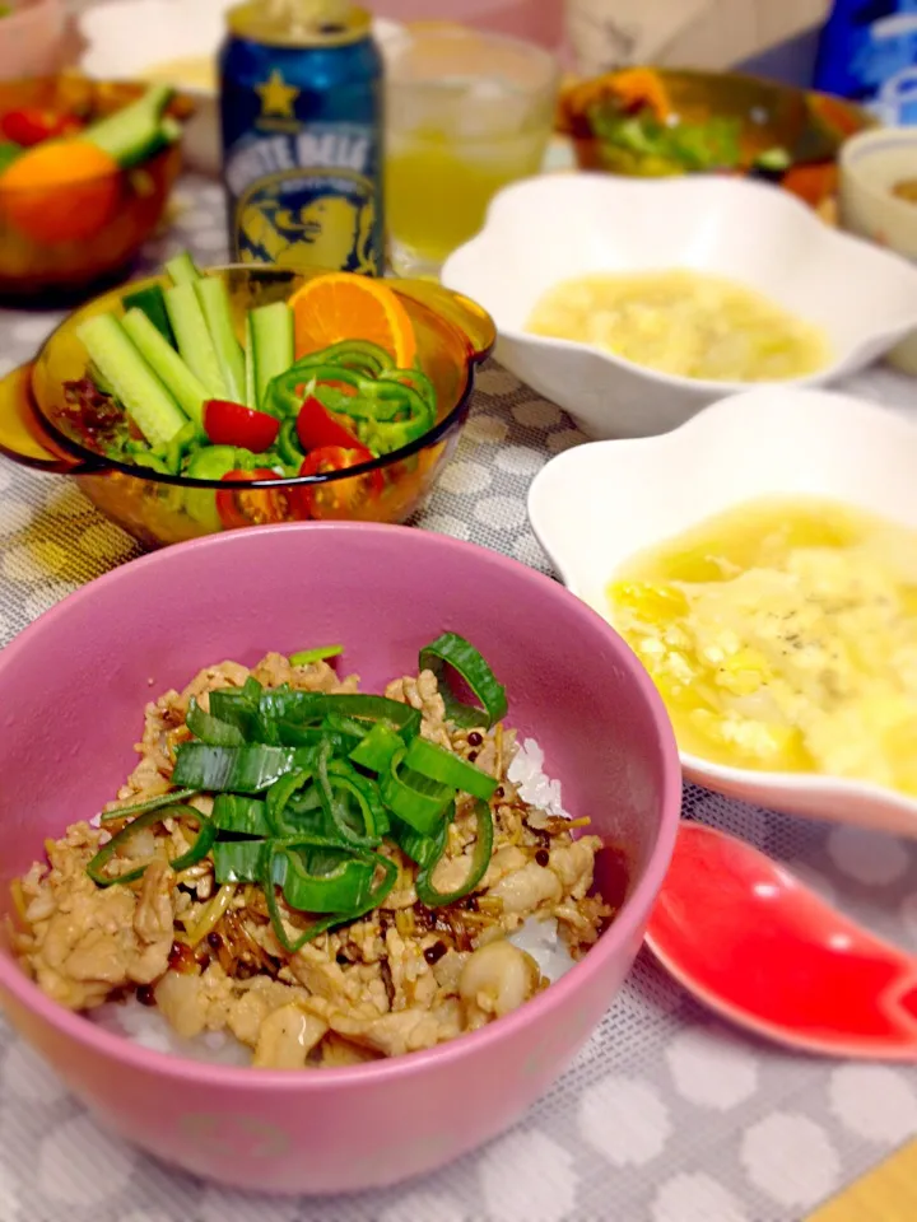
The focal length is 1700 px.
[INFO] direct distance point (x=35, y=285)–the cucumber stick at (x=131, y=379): 6.3 inches
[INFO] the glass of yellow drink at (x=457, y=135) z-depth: 28.7 inches
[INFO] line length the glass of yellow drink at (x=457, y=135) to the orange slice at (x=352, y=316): 7.3 inches
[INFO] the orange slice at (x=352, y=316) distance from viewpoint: 22.9 inches
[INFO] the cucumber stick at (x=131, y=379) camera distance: 21.9 inches
